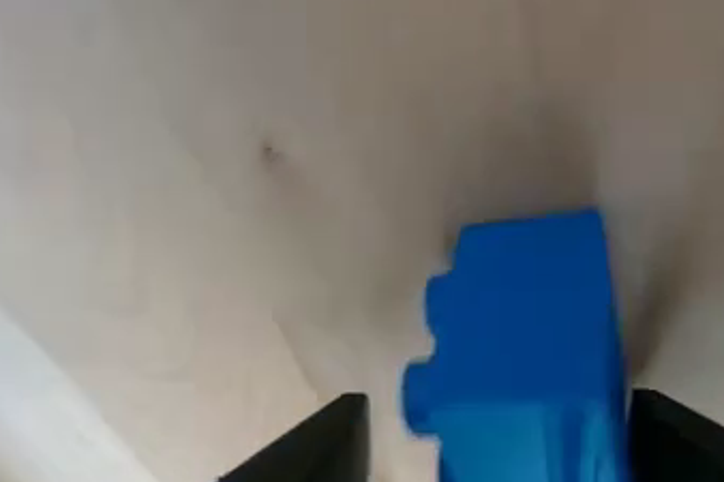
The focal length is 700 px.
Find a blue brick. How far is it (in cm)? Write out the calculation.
Position in the image: (523, 444)
Edge pixels: (438, 454), (625, 435)
Apparent size = sqrt((625 - 438)^2 + (454 - 435)^2) = 188 px
True size ≈ 2.2 cm
Depth = focal length * true size / apparent size = 700 * 2.2 / 188 = 8.2 cm
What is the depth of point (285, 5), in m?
0.078
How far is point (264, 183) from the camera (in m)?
0.095
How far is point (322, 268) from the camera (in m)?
0.104
